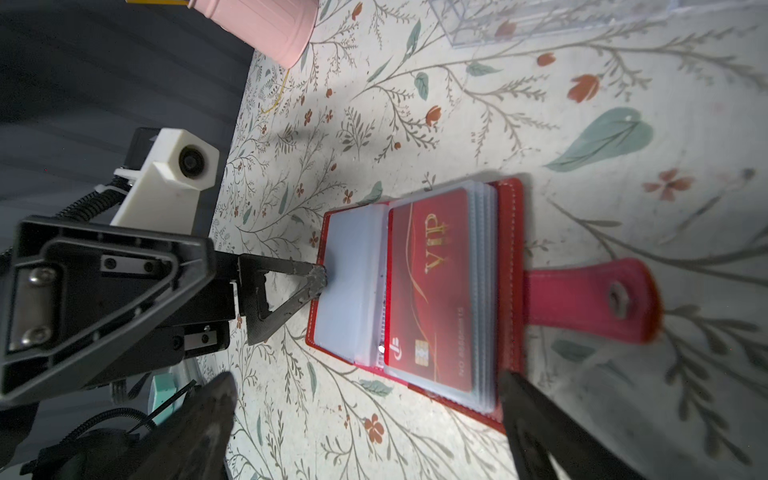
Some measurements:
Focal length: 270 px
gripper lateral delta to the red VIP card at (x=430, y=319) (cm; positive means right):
+2.8
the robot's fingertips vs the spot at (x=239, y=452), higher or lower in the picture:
higher
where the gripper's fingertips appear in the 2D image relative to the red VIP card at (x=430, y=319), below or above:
below
